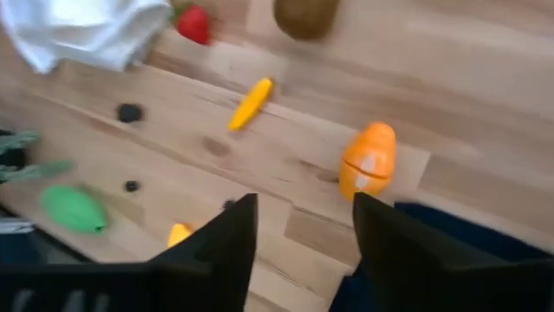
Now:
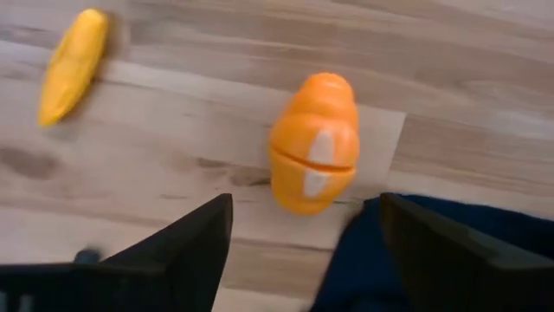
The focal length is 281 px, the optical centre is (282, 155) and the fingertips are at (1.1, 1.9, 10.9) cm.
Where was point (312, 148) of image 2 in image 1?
[363, 163]
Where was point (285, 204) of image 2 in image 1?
[344, 193]
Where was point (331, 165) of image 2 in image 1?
[371, 173]
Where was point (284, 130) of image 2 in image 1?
[350, 151]
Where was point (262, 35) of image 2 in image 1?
[353, 99]
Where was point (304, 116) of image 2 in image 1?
[362, 145]
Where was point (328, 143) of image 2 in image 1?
[372, 161]
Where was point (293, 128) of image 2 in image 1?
[354, 151]
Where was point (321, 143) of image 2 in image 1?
[368, 161]
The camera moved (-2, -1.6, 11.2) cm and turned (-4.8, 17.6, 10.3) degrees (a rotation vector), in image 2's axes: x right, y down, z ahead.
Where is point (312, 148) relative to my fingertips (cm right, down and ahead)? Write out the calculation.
Match in image 1: (363, 163)
Lens distortion: small
With the camera's turn undone = (363, 163) rotated by (4.8, -17.6, -10.3) degrees = (273, 133)
Disparity in x = 273 - 312 = -39 px
Pixels from centre = 273 - 282 = -9 px
Depth = (focal length · move right - pixels from centre · move ahead) / disparity = (281 · (-2) - (-9) · 11.2) / (-39) = (-562 - (-100.8)) / (-39) = -461.2 / (-39) = 11.8 cm
Right of the camera = (x - centre x) · depth / focal length = (312 - 282) · 11.8 / 281 = 1.3 cm
Down from the camera = (y - centre y) · depth / focal length = (148 - 155) · 11.8 / 281 = -0.3 cm
Offset = (right, down, depth) - fingertips = (1.3, -0.3, 11.8) - (1.1, 1.9, 10.9) = (0.2, -2.2, 0.9) cm
Between the fingers? no
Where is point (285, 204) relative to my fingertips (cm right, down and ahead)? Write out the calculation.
Match in image 1: (344, 193)
Lens distortion: small
With the camera's turn undone = (344, 193) rotated by (4.8, -17.6, -10.3) degrees = (260, 165)
Disparity in y = 165 - 204 = -39 px
Pixels from centre = 165 - 155 = 10 px
Depth = (focal length · move down - pixels from centre · move ahead) / disparity = (281 · (-1.6) - 10 · 11.2) / (-39) = (-449.6 - 112) / (-39) = -561.6 / (-39) = 14.4 cm
Right of the camera = (x - centre x) · depth / focal length = (285 - 282) · 14.4 / 281 = 0.2 cm
Down from the camera = (y - centre y) · depth / focal length = (204 - 155) · 14.4 / 281 = 2.5 cm
Offset = (right, down, depth) - fingertips = (0.2, 2.5, 14.4) - (1.1, 1.9, 10.9) = (-0.9, 0.6, 3.5) cm
Between the fingers? no
